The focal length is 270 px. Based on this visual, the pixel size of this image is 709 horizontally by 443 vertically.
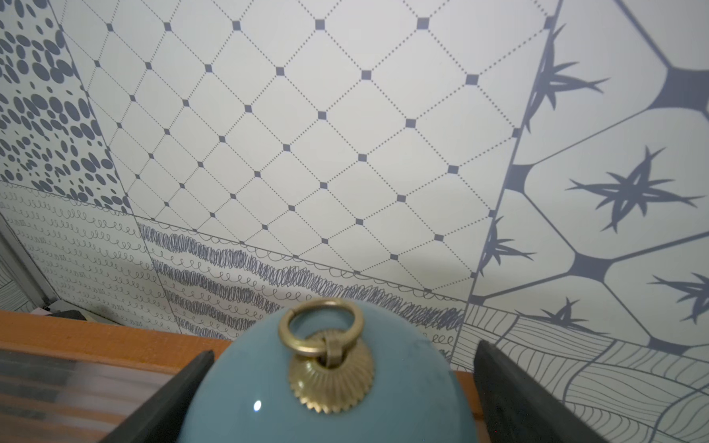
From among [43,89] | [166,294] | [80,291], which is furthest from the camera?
[80,291]

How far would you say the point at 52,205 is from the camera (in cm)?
39.5

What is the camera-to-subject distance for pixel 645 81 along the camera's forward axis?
0.482 feet

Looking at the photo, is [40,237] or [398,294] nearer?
[398,294]

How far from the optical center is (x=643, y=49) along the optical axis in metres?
0.141

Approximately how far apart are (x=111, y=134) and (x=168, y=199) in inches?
3.43

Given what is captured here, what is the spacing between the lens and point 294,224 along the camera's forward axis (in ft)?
0.865

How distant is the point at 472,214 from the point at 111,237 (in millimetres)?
483

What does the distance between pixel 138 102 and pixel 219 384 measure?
29.5cm

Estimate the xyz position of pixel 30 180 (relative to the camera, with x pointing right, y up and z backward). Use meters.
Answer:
(-0.488, 0.058, -0.380)

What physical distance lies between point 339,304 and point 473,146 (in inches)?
5.93

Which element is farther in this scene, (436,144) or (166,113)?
(166,113)

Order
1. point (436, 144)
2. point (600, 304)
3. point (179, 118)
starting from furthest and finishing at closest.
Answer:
point (179, 118)
point (600, 304)
point (436, 144)

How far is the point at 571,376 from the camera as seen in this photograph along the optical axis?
25.1 cm

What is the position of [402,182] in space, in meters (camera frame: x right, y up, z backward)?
(0.037, 0.029, -0.212)

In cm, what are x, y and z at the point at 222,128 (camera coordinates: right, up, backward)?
(-12.1, 8.0, -23.7)

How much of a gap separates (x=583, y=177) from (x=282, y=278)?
11.00 inches

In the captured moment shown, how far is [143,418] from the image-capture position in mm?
67

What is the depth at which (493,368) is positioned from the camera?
3.42 inches

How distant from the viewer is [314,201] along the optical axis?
0.244 metres

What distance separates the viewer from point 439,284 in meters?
0.247

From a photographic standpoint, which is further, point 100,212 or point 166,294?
point 166,294

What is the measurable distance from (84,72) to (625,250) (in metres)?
0.491
